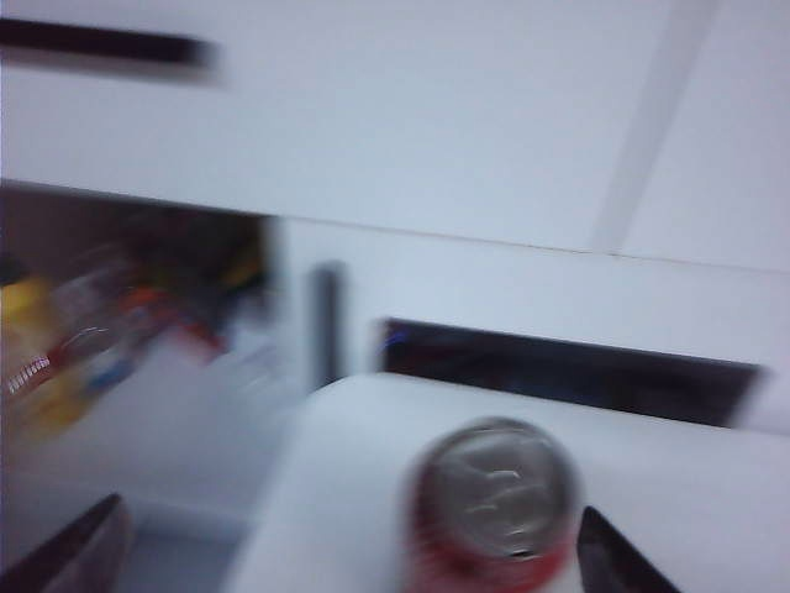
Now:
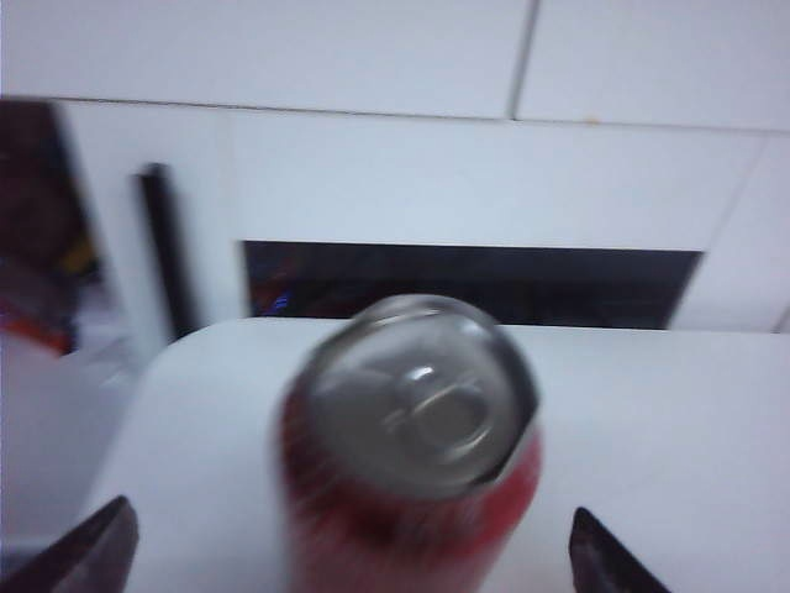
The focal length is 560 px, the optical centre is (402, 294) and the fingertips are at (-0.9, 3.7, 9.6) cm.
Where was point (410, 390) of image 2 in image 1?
[493, 484]
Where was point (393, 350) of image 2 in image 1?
[485, 454]
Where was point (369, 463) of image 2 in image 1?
[464, 528]
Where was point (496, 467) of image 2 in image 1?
[544, 542]
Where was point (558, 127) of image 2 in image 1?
[646, 262]
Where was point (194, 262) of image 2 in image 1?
[350, 328]
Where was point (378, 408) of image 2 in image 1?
[472, 492]
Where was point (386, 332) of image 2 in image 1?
[485, 442]
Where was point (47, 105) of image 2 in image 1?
[269, 217]
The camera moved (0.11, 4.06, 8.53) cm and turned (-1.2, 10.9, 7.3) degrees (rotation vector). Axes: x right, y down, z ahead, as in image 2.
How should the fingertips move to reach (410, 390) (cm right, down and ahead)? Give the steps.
Match in image 1: (493, 484)
Lens distortion: small
With the camera's turn undone = (493, 484) rotated by (1.2, -10.9, -7.3) degrees = (408, 462)
Parallax in y = 462 - 390 = 72 px
Pixels from centre = 462 - 294 = 168 px
Depth = (focal length * move down - pixels from centre * move ahead) / parallax = (560 * 4.06 - 168 * 8.53) / 72 = (2273.6 - 1433.04) / 72 = 840.56 / 72 = 11.7 cm
Right of the camera = (x - centre x) * depth / focal length = (410 - 402) * 11.7 / 560 = 0.2 cm
Down from the camera = (y - centre y) * depth / focal length = (390 - 294) * 11.7 / 560 = 2.0 cm
From the fingertips = (right, down, depth) - fingertips = (0.2, 2.0, 11.7) - (-0.9, 3.7, 9.6) = (1.1, -1.7, 2.1) cm
Between the fingers? no
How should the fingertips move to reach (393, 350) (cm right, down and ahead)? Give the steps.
Match in image 1: (485, 454)
Lens distortion: small
With the camera's turn undone = (485, 454) rotated by (1.2, -10.9, -7.3) degrees = (396, 435)
Parallax in y = 435 - 350 = 85 px
Pixels from centre = 435 - 294 = 141 px
Depth = (focal length * move down - pixels from centre * move ahead) / parallax = (560 * 4.06 - 141 * 8.53) / 85 = (2273.6 - 1202.73) / 85 = 1070.87 / 85 = 12.6 cm
Right of the camera = (x - centre x) * depth / focal length = (393 - 402) * 12.6 / 560 = -0.2 cm
Down from the camera = (y - centre y) * depth / focal length = (350 - 294) * 12.6 / 560 = 1.3 cm
From the fingertips = (right, down, depth) - fingertips = (-0.2, 1.3, 12.6) - (-0.9, 3.7, 9.6) = (0.7, -2.4, 3.0) cm
Between the fingers? no
